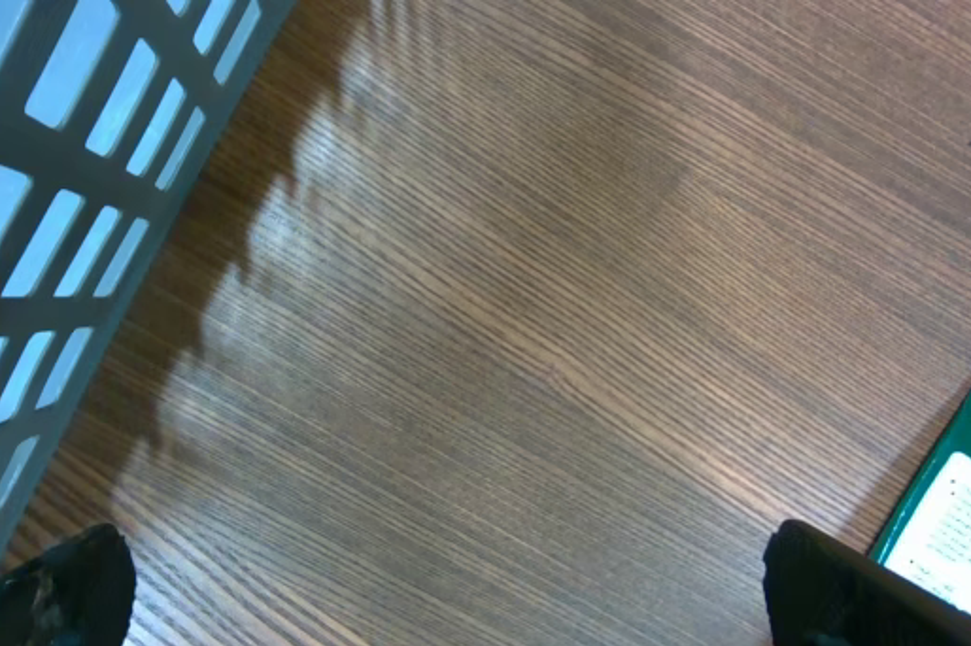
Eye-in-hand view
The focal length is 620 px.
Determine the axial distance between the fingertips and the green package. Measure in metres. No need to be exact.
0.12 meters more.
how much do we shift the wrist sideways to center the fingers on the green package
Measure in metres. No need to be exact.
That's 0.21 meters right.
